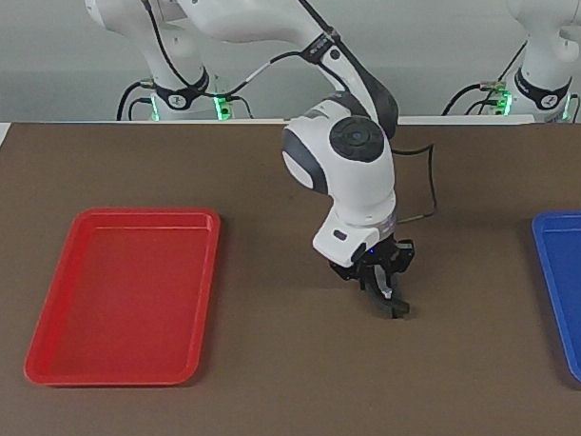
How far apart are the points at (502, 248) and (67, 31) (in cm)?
146.9
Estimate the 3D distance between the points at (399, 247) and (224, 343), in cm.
32.3
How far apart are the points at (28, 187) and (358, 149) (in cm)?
76.2
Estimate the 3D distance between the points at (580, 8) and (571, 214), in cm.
40.5
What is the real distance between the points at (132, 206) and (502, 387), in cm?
73.2
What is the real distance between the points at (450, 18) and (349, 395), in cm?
128.1
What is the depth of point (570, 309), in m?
0.98
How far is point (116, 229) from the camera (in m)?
1.07
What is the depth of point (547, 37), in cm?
118.7
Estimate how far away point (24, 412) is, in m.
0.88
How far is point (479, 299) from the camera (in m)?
1.00
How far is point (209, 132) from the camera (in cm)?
122.0
